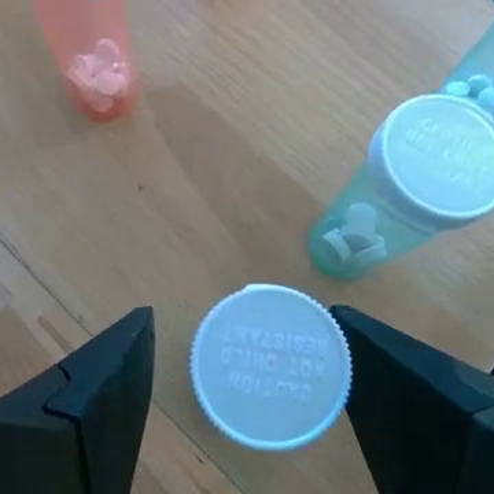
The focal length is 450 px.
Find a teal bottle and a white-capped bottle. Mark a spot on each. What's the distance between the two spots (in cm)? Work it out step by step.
Teal bottle: pixel (432, 173), depth ≈ 8.3 cm
White-capped bottle: pixel (271, 369), depth ≈ 7.2 cm
Difference across the image ≈ 4.6 cm
Depth difference = 8.3 − 7.2 = 1.1 cm
Straight-line distance = √(difference across the image² + depth difference²) = √(4.6² + 1.1²) = 4.7 cm
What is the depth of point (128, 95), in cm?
14.9
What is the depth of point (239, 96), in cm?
15.7
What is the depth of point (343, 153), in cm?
15.3
